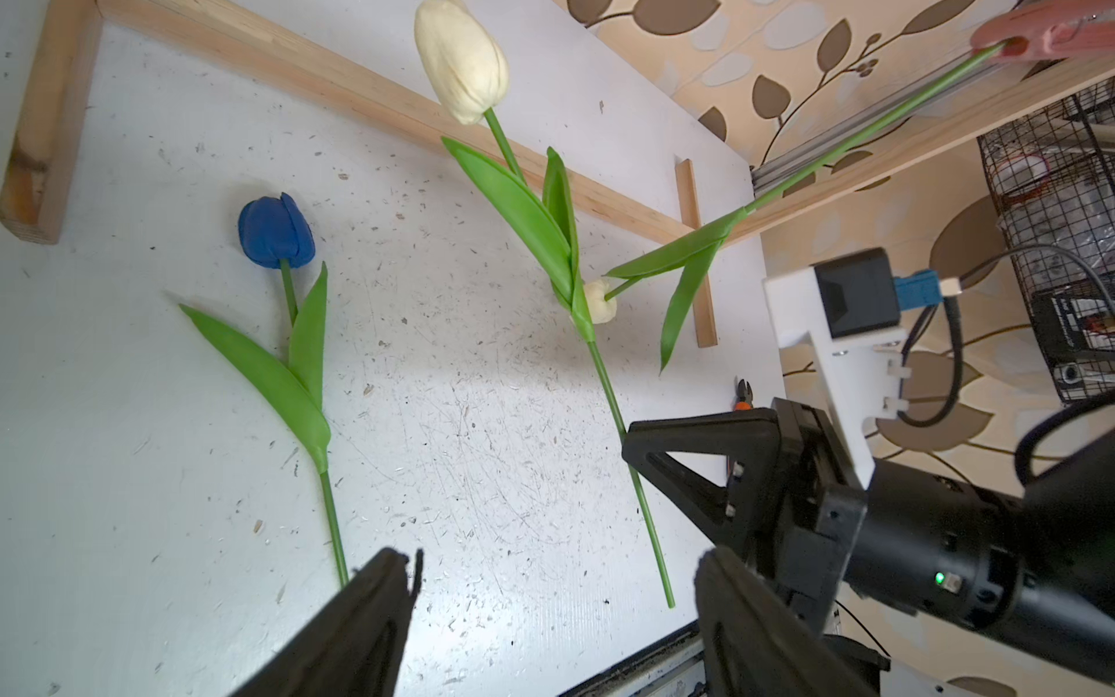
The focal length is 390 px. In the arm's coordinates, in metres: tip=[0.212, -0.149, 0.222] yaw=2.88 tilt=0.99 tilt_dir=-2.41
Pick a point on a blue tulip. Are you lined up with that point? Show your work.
Blue tulip: at (275, 232)
Where the gripper would land, going straight down: (347, 511)
Error right in the image ≈ -0.068 m
Error up in the image ≈ 0.155 m
Image right, in the arm's axes = (cos(yaw), sin(yaw)) = (cos(2.88), sin(2.88)) = (-0.966, 0.259)
Image up, in the arm's axes = (-sin(yaw), cos(yaw)) = (-0.259, -0.966)
Move = error right · image right + error up · image up = -0.068 · (-0.966, 0.259) + 0.155 · (-0.259, -0.966) = (0.026, -0.167) m
Goal = tip + move = (0.212, -0.149) + (0.026, -0.167) = (0.238, -0.316) m
Distance to move = √(0.026² + (-0.167)²) = 0.169 m
Lined up (within 0.02 m)? 0.169 ≥ 0.02, so no
